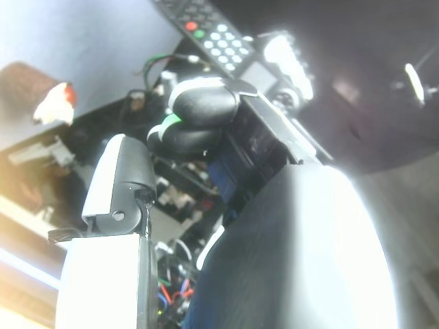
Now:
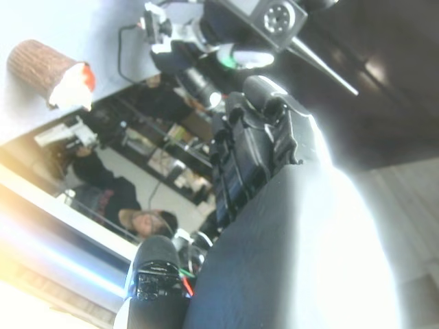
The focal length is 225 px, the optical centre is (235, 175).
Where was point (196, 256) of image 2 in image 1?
[175, 265]
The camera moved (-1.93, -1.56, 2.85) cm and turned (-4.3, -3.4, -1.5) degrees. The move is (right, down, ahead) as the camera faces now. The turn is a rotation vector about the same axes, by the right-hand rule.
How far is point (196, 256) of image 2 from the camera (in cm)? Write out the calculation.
Same point in image 1: (175, 265)
Lens distortion: small
With the camera's turn undone = (175, 265) rotated by (4.3, 3.4, 1.5) degrees = (188, 244)
Shift in y = 244 - 256 = -12 px
Pixels from centre = 244 - 175 = 69 px
Depth = (focal length * move down - pixels from centre * move ahead) / shift = (225 * (-1.56) - 69 * 2.85) / (-12) = (-351 - 196.65) / (-12) = -547.65 / (-12) = 45.6 cm
